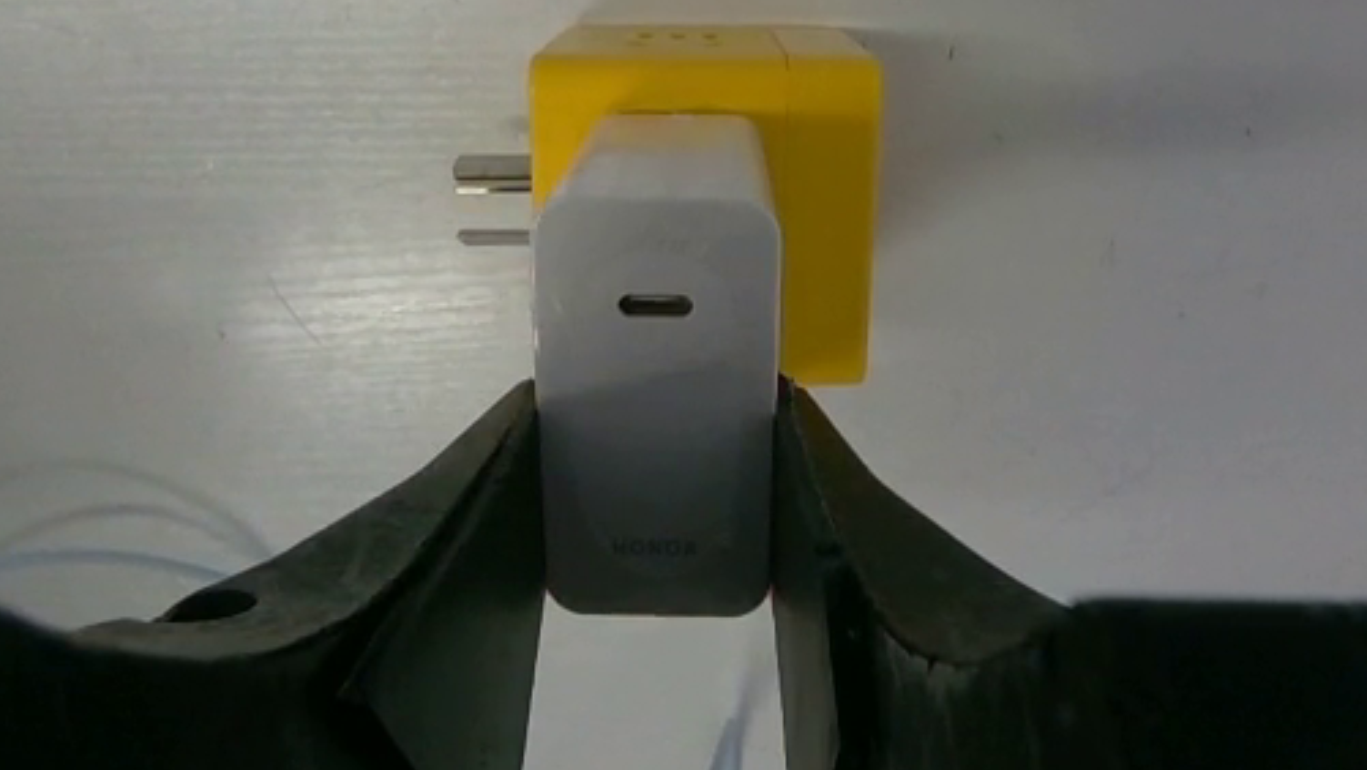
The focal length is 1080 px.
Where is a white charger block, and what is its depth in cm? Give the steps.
Position in the image: (656, 244)
Endpoints: (536, 365), (776, 365)
Apparent size = 776 - 536 = 240 px
Actual size ≈ 2.9 cm
Depth = focal length * actual size / apparent size = 1080 * 2.9 / 240 = 13.1 cm
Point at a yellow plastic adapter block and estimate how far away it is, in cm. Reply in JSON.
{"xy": [806, 86], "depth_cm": 17.5}
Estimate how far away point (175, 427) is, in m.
0.257
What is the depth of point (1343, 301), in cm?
24.7
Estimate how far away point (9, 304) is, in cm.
24.7
